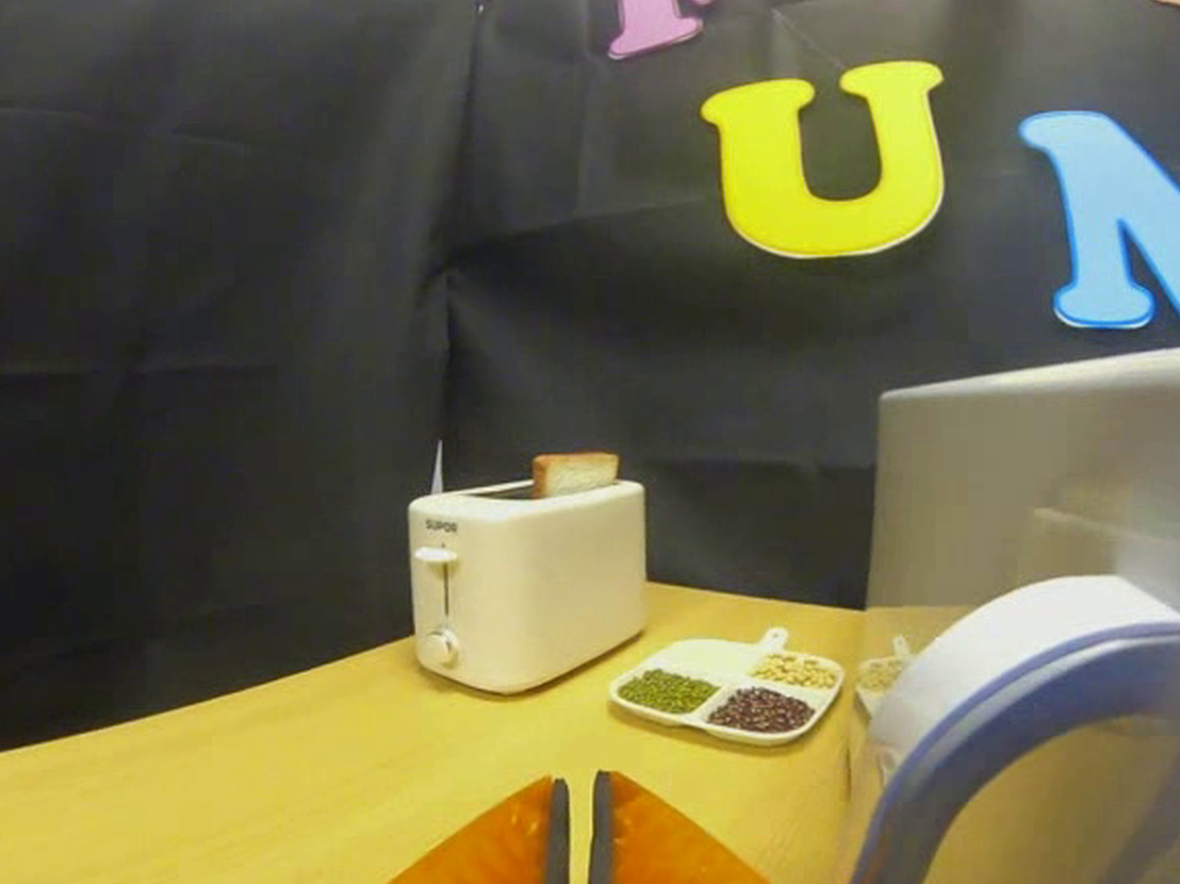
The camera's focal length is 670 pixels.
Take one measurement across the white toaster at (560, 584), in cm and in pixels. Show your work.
Real size ≈ 20.0 cm
Opposite edges: (413, 591), (645, 581)
Apparent size = √((645 − 413)² + (591 − 581)²) = 232 px
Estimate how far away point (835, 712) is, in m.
0.434
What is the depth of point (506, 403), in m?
0.949
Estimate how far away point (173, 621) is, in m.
0.703
